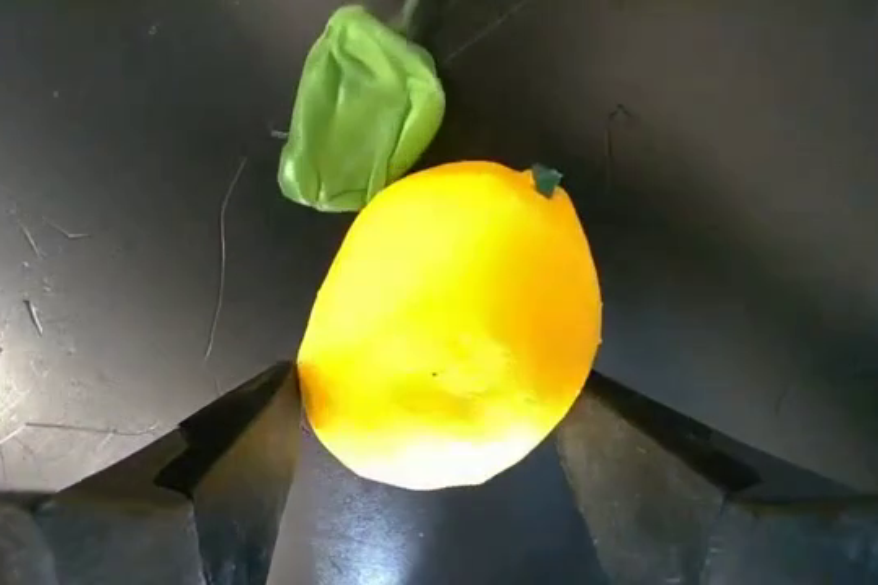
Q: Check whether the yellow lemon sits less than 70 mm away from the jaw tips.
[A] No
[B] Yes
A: B
